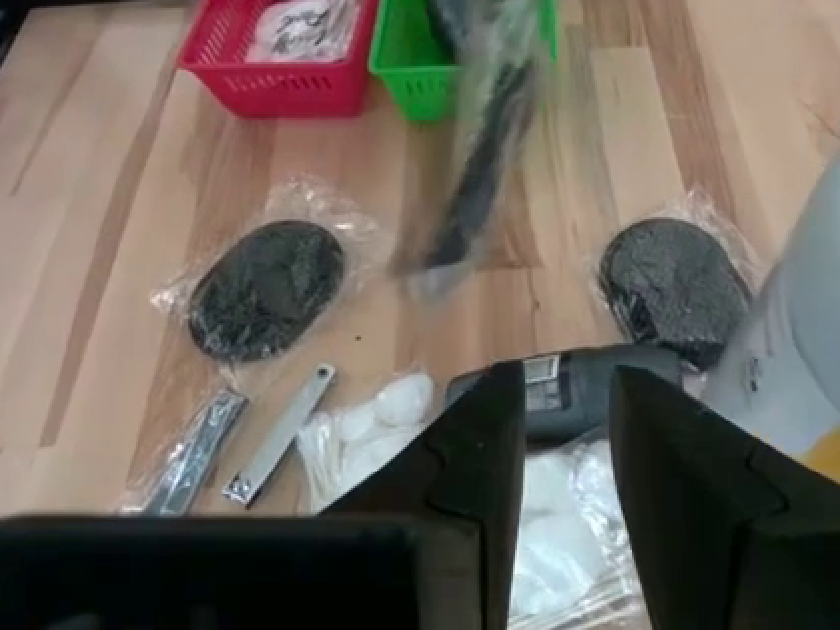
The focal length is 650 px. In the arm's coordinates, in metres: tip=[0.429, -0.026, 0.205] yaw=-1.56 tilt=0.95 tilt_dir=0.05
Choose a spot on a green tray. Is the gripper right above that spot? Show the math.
Green tray: pixel (406, 52)
Going straight down, the gripper lands at: (556, 571)
Gap right in the picture ≈ -0.092 m
Gap up in the picture ≈ 0.330 m
Picture right, in the arm's axes = (cos(yaw), sin(yaw)) = (cos(-1.56), sin(-1.56)) = (0.011, -1.000)
Picture up, in the arm's axes = (-sin(yaw), cos(yaw)) = (1.000, 0.011)
Move = gap right × picture right + gap up × picture up = -0.092 × (0.011, -1.000) + 0.330 × (1.000, 0.011) = (0.329, 0.096) m
Target = tip + move = (0.429, -0.026) + (0.329, 0.096) = (0.758, 0.070) m
Length of the move = √(0.329² + 0.096²) = 0.343 m
Lined up (within 0.02 m)? 0.343 ≥ 0.02, so no
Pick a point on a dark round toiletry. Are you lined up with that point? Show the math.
Dark round toiletry: pixel (262, 294)
Going straight down, the gripper lands at: (556, 571)
Gap right in the picture ≈ -0.161 m
Gap up in the picture ≈ 0.148 m
Picture right, in the arm's axes = (cos(yaw), sin(yaw)) = (cos(-1.56), sin(-1.56)) = (0.011, -1.000)
Picture up, in the arm's axes = (-sin(yaw), cos(yaw)) = (1.000, 0.011)
Move = gap right × picture right + gap up × picture up = -0.161 × (0.011, -1.000) + 0.148 × (1.000, 0.011) = (0.146, 0.163) m
Target = tip + move = (0.429, -0.026) + (0.146, 0.163) = (0.575, 0.137) m
Length of the move = √(0.146² + 0.163²) = 0.219 m
Lined up (within 0.02 m)? 0.219 ≥ 0.02, so no
